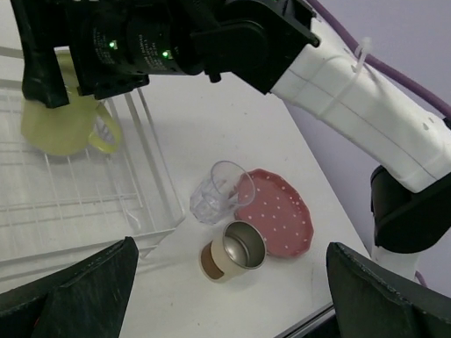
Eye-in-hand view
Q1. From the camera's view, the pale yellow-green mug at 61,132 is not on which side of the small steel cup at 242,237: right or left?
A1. Right

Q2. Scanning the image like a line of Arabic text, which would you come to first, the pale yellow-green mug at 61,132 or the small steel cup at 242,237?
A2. The small steel cup

